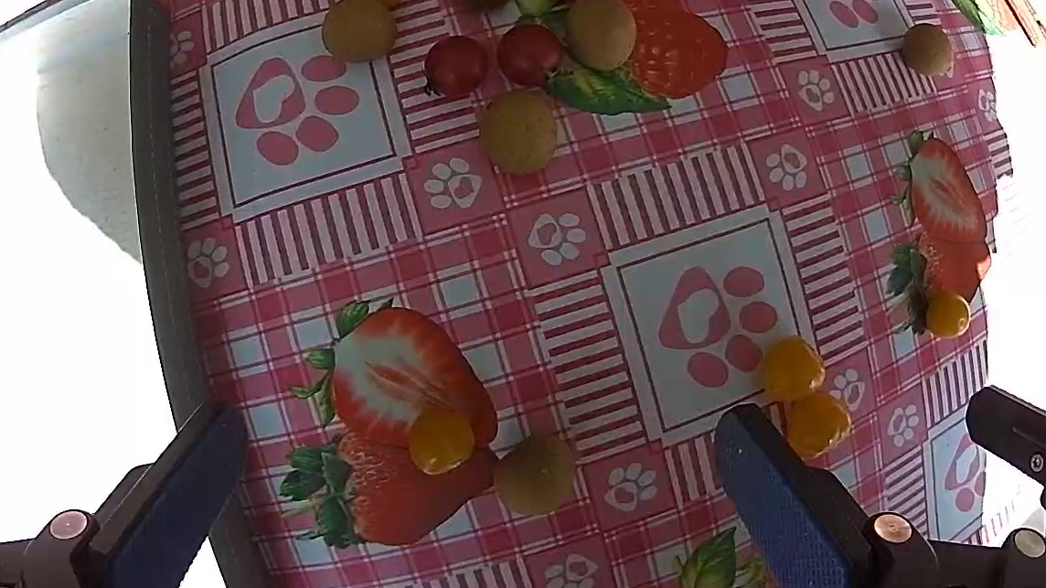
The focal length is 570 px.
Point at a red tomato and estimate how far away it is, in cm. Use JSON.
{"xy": [529, 49], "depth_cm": 18.7}
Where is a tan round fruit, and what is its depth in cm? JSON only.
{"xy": [519, 128], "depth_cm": 18.5}
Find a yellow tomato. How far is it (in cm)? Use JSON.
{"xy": [794, 371], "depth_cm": 17.3}
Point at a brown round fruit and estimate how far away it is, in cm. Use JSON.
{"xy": [357, 29], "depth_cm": 18.6}
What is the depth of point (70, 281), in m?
0.188
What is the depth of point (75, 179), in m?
0.193
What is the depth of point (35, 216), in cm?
19.1
